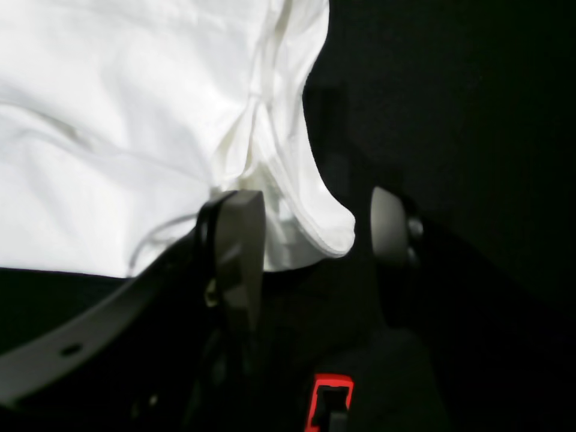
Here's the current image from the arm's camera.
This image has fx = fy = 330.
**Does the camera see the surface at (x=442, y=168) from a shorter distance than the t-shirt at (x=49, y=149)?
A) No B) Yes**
A

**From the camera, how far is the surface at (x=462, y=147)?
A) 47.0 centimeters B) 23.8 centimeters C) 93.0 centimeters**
B

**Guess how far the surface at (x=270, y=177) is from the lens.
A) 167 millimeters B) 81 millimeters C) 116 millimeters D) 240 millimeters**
A

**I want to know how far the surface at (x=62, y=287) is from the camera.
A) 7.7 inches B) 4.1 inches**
A

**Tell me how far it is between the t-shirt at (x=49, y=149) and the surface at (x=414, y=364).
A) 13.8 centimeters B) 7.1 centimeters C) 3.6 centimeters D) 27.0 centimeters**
D

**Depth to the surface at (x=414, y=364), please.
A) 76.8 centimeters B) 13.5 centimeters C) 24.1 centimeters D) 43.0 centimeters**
C

